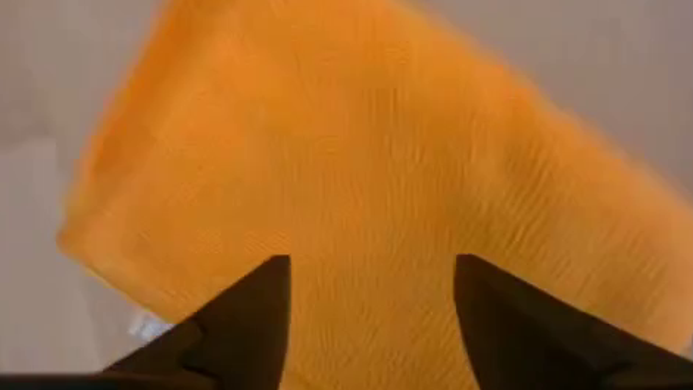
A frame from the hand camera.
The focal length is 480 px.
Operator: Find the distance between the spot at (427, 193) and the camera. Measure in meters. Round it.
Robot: 0.13 m.
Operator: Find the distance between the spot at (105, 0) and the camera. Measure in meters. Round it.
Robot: 0.14 m.
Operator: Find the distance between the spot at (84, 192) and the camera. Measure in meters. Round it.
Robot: 0.15 m.
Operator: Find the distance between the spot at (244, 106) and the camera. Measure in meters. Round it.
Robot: 0.14 m.
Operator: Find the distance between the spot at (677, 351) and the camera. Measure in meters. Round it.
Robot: 0.13 m.
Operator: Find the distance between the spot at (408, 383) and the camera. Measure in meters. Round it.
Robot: 0.14 m.
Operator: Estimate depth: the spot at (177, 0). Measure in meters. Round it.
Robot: 0.14 m.
